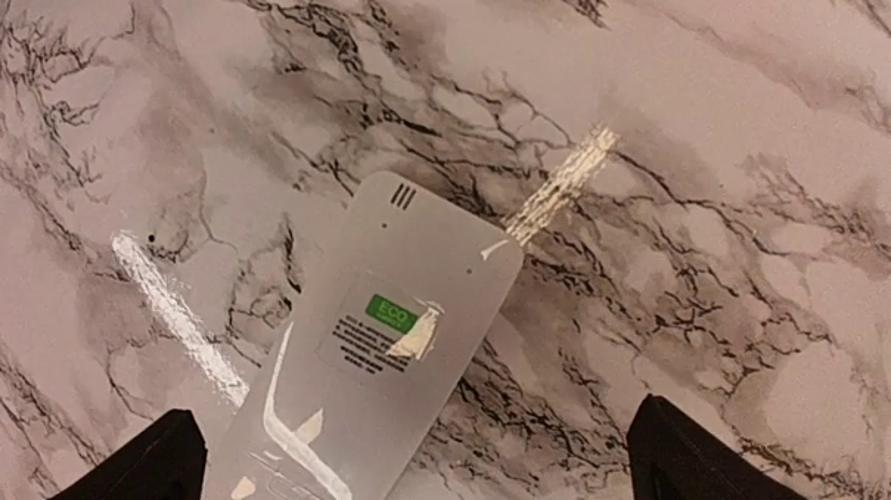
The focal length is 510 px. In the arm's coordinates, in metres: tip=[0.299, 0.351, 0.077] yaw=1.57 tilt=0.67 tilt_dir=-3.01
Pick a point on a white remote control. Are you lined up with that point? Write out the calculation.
White remote control: pixel (387, 326)
Where the gripper would land if lowered vertically: (432, 392)
Gap right in the image ~ -0.013 m
Gap up in the image ~ 0.020 m
Image right, in the arm's axes = (cos(yaw), sin(yaw)) = (cos(1.57), sin(1.57)) = (0.001, 1.000)
Image up, in the arm's axes = (-sin(yaw), cos(yaw)) = (-1.000, 0.001)
Move = gap right * image right + gap up * image up = -0.013 * (0.001, 1.000) + 0.020 * (-1.000, 0.001) = (-0.020, -0.013) m
Target = tip + move = (0.299, 0.351) + (-0.020, -0.013) = (0.279, 0.338) m
Distance to move = sqrt((-0.020)**2 + (-0.013)**2) = 0.024 m
Lined up (within 0.02 m)? 0.024 >= 0.02, so no
